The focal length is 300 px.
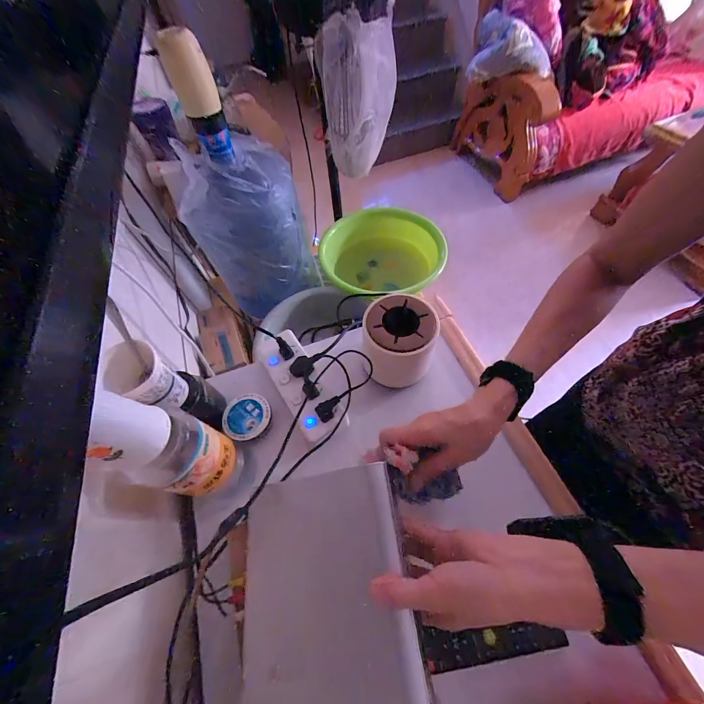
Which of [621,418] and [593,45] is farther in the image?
[593,45]

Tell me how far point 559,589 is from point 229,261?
2.520 feet

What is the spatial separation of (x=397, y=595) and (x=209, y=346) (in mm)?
629

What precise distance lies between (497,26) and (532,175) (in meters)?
0.743

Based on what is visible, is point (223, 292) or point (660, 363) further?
point (223, 292)

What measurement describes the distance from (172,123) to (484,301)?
201.5 centimetres

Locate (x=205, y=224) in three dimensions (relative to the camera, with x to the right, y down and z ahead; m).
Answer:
(-0.300, -0.262, 0.618)

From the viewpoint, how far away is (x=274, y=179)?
0.621m

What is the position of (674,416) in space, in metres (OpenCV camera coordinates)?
(0.394, 0.079, 0.368)

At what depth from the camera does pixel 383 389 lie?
48.0 centimetres

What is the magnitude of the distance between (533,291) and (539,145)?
0.906 meters

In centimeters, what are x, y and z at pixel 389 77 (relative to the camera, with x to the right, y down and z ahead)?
(8.5, -62.3, 68.3)

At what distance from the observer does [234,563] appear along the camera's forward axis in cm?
32.8

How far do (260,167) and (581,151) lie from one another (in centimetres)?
217.3

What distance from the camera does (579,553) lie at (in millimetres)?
224

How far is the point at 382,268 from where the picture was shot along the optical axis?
3.289 ft

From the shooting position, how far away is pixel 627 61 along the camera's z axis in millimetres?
1645

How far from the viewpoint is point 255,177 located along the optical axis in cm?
59.9

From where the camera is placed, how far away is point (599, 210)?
5.292ft

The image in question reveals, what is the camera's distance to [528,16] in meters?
1.439

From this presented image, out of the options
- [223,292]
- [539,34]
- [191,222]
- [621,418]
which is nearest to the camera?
[621,418]

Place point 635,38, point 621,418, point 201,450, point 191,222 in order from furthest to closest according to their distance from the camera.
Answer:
point 635,38
point 191,222
point 621,418
point 201,450

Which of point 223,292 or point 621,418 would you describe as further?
point 223,292
